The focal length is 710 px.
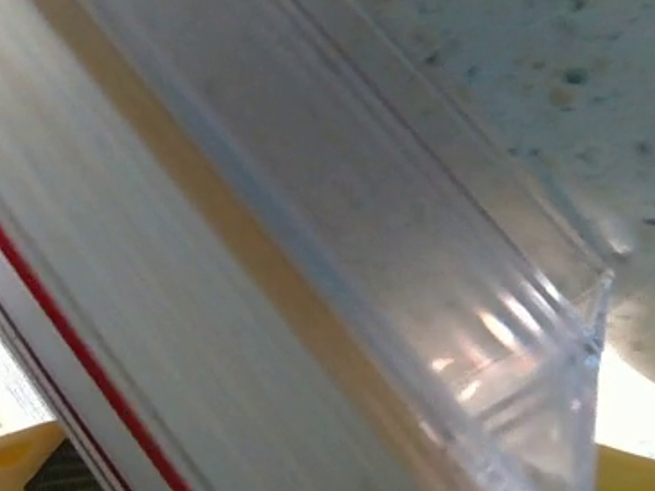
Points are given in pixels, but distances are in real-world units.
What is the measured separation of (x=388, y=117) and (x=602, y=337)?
1.78 inches

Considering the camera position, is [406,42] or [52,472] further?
[406,42]

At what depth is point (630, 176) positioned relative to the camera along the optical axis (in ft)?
0.315

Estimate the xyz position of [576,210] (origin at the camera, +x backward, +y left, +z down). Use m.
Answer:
(-0.102, -0.035, -0.005)

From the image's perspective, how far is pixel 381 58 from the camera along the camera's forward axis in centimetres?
11.4

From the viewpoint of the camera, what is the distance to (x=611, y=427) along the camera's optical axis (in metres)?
0.110

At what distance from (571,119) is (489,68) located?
14mm

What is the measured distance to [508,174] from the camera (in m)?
0.107

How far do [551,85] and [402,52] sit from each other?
2.5 cm

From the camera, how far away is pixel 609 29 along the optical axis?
9.1 cm

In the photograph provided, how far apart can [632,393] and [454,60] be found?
0.055 metres

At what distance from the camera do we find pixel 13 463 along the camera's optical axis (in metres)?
0.076

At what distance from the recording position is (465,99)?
10.7 centimetres

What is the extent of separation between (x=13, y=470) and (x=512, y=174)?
77mm

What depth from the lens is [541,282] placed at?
108 millimetres

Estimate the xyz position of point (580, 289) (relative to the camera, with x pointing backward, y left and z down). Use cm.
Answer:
(-10.6, -3.7, 0.6)

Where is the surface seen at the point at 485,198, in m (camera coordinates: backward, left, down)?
(-0.111, -0.024, -0.008)

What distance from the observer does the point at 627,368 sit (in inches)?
4.15
